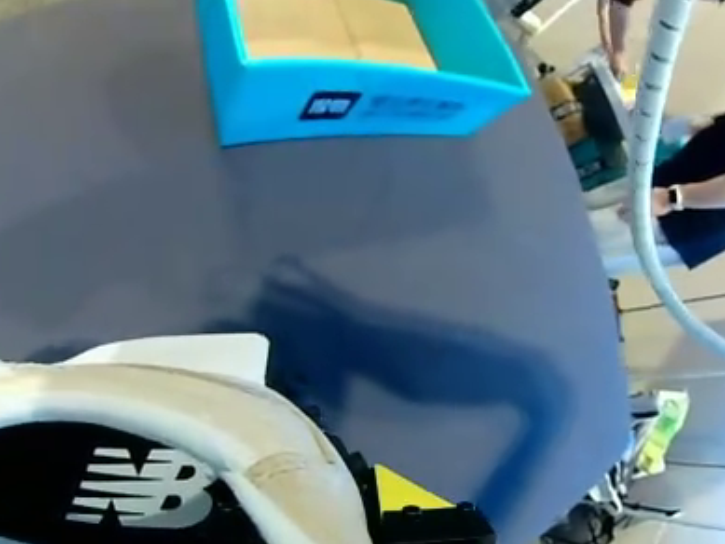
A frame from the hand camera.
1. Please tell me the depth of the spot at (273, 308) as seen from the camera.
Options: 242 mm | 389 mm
389 mm
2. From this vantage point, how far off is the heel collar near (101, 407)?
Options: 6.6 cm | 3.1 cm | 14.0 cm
6.6 cm
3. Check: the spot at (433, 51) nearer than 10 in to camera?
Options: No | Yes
No
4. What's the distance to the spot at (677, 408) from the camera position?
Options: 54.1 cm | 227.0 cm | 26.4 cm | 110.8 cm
110.8 cm
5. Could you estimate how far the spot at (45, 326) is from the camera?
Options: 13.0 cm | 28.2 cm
28.2 cm
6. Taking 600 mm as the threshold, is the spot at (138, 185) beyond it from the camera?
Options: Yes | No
No
